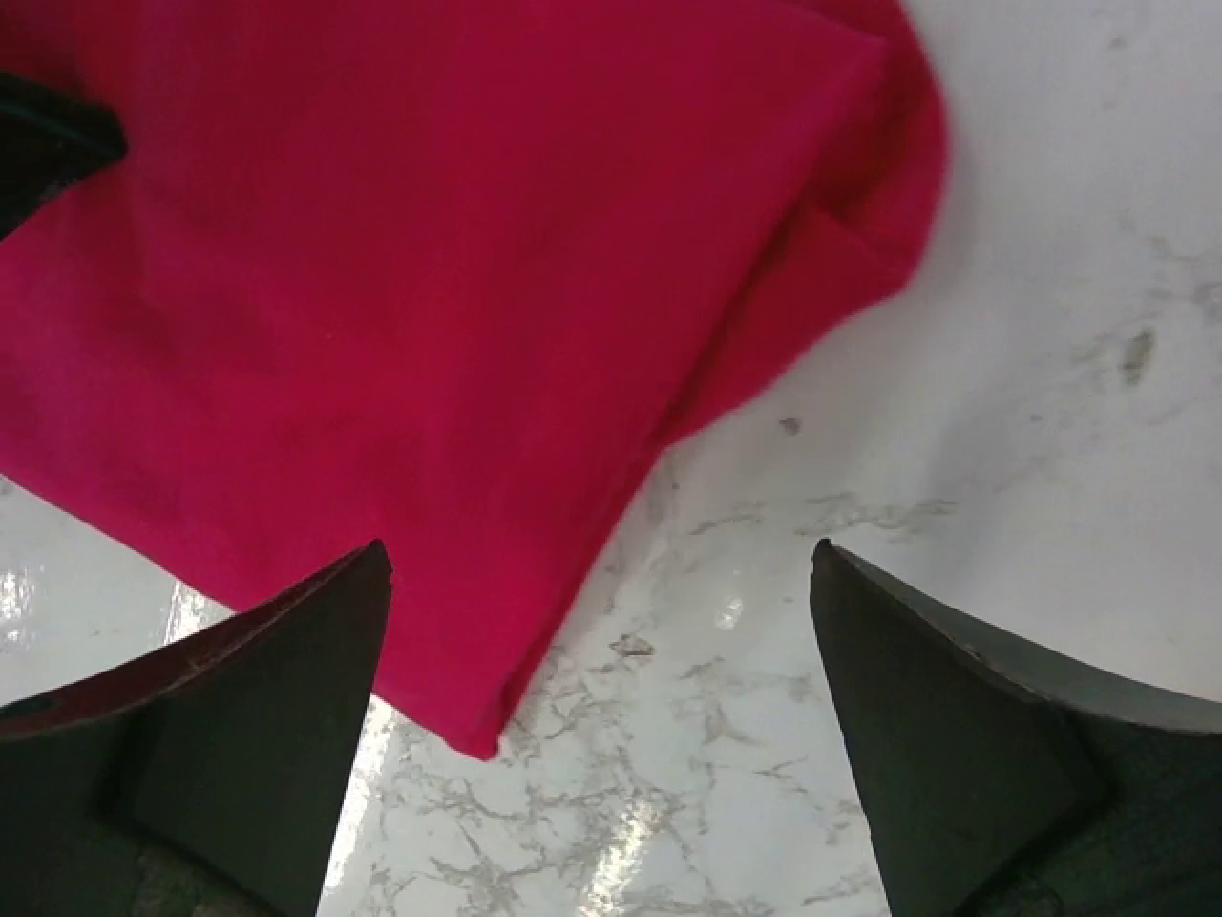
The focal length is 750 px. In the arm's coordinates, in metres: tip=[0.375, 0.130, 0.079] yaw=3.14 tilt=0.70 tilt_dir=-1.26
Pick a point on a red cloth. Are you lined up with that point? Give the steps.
Red cloth: at (417, 266)
Spot straight below the gripper: (657, 488)
Gap right in the picture ≈ -0.063 m
Gap up in the picture ≈ 0.062 m
Picture right, in the arm's axes = (cos(yaw), sin(yaw)) = (cos(3.14), sin(3.14)) = (-1.000, 0.002)
Picture up, in the arm's axes = (-sin(yaw), cos(yaw)) = (-0.002, -1.000)
Move = gap right · picture right + gap up · picture up = -0.063 · (-1.000, 0.002) + 0.062 · (-0.002, -1.000) = (0.063, -0.062) m
Goal = tip + move = (0.375, 0.130) + (0.063, -0.062) = (0.438, 0.068) m
Length of the move = √(0.063² + (-0.062)²) = 0.088 m
Lined up (within 0.02 m)? 0.088 ≥ 0.02, so no
